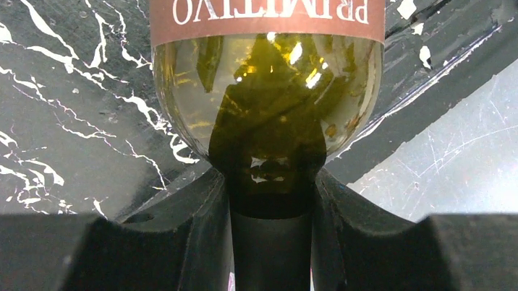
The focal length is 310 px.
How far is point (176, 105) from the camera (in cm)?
9.5
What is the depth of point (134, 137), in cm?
28.5
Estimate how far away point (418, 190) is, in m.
0.420
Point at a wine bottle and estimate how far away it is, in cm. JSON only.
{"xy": [266, 38], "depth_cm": 8.1}
